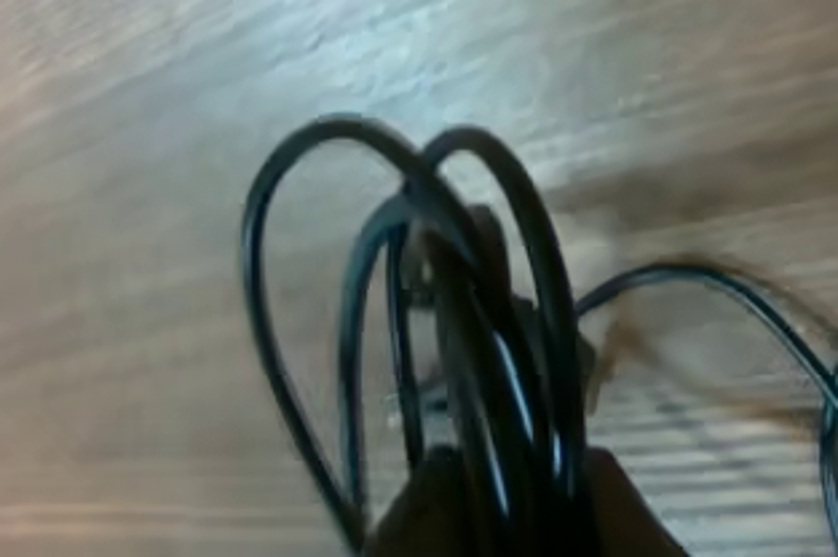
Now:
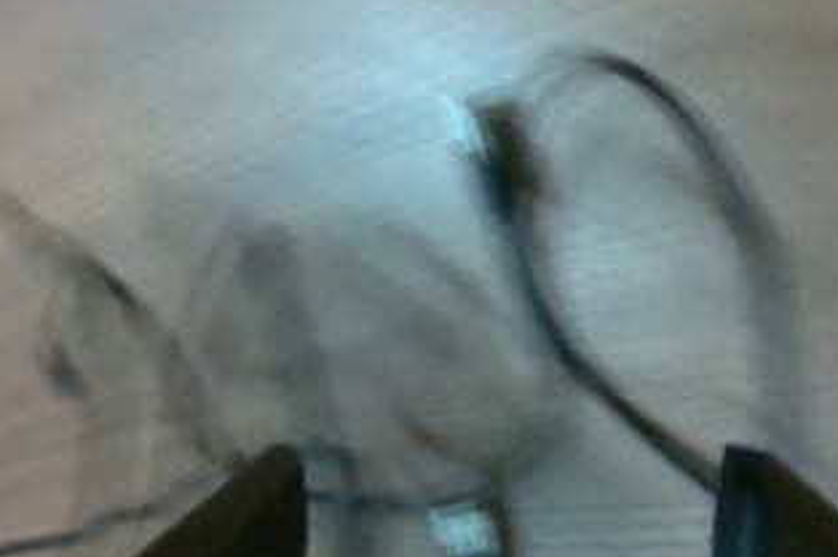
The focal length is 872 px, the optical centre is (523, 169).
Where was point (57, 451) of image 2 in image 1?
out of view
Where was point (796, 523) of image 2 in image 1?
on the gripper
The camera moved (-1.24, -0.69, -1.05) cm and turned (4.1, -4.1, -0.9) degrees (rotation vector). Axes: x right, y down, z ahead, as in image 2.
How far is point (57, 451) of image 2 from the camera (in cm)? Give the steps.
Match in image 1: out of view, so can't triangulate
Depth by eye ≈ 36.8 cm
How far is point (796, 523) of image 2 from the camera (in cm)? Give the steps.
Match in image 1: it moves with the camera, so can't triangulate
Depth by eye ≈ 7.3 cm
